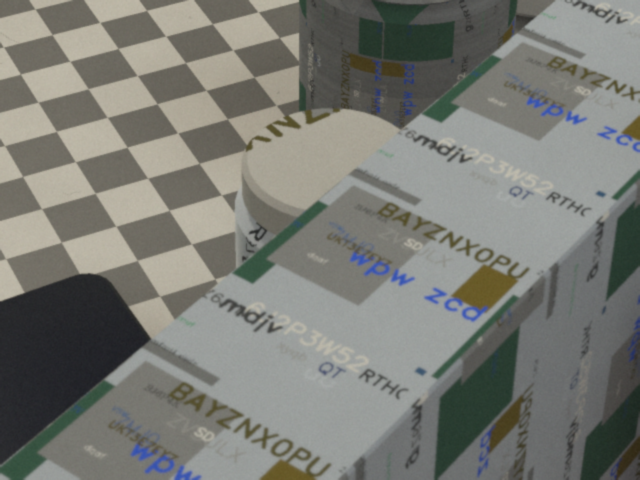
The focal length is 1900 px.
depth at the point at x=284, y=23 (centimeters): 86.7
spatial distance the point at x=62, y=388 to the point at x=618, y=247 (centimeters): 27.8
viewer distance to the point at x=359, y=2 (centimeters): 71.6
the point at x=282, y=431 camera range (centimeters): 38.7
true distance the point at x=359, y=2 to the point at x=282, y=431 (centimeters): 35.4
farther target (the point at x=62, y=388, the point at x=618, y=247): point at x=62, y=388
